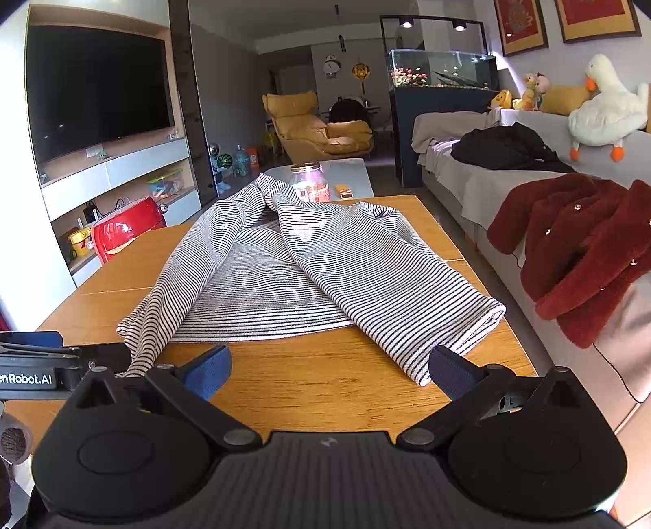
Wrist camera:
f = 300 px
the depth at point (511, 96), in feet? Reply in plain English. It's 5.9 feet away.
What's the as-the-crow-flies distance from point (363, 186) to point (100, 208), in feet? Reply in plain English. I get 6.5 feet.
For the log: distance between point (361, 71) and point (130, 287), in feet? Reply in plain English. It's about 20.2 feet.
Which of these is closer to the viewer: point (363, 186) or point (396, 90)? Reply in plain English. Point (363, 186) is the nearer one.
